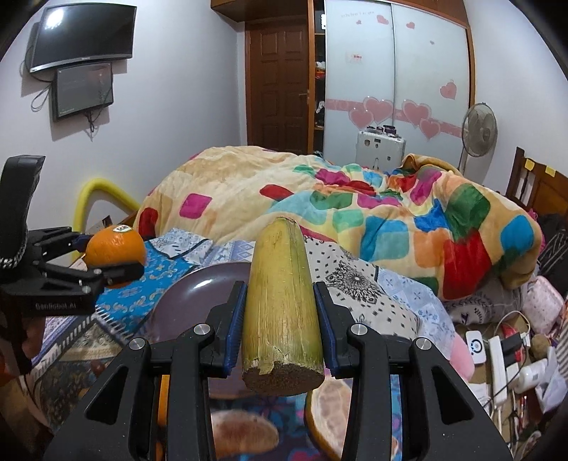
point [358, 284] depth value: 294 millimeters
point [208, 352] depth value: 68 millimeters
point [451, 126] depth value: 1288 millimeters
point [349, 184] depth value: 798 millimeters
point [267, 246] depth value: 130 millimeters
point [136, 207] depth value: 1266 millimeters
